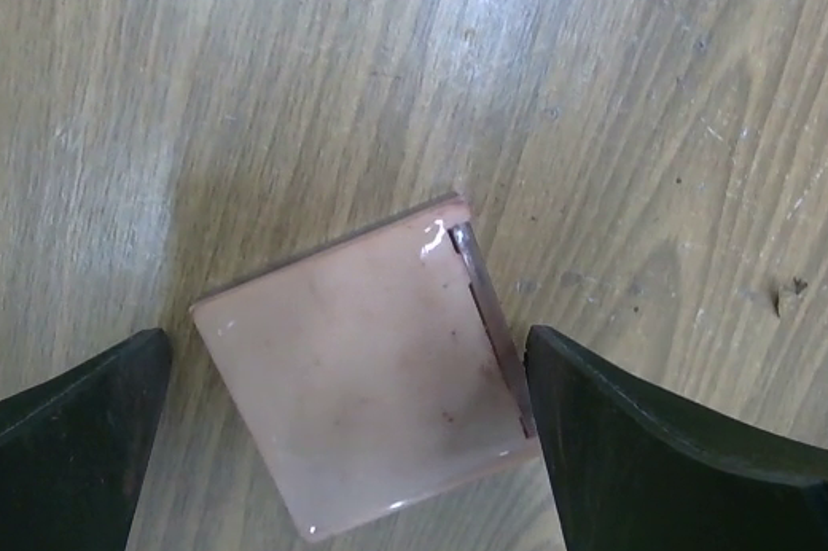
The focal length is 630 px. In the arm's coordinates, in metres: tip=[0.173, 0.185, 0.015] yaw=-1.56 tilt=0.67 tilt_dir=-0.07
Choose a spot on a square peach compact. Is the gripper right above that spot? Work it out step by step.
Square peach compact: at (367, 359)
Spot straight below the gripper: (343, 342)
Error right in the picture ≈ 0.005 m
Error up in the picture ≈ -0.003 m
Picture right, in the arm's axes = (cos(yaw), sin(yaw)) = (cos(-1.56), sin(-1.56)) = (0.011, -1.000)
Picture up, in the arm's axes = (-sin(yaw), cos(yaw)) = (1.000, 0.011)
Move = error right × picture right + error up × picture up = 0.005 × (0.011, -1.000) + (-0.003) × (1.000, 0.011) = (-0.003, -0.005) m
New position = tip + move = (0.173, 0.185) + (-0.003, -0.005) = (0.170, 0.180) m
Length of the move = √((-0.003)² + (-0.005)²) = 0.006 m
Lined up (within 0.02 m)? 0.006 < 0.02, so yes
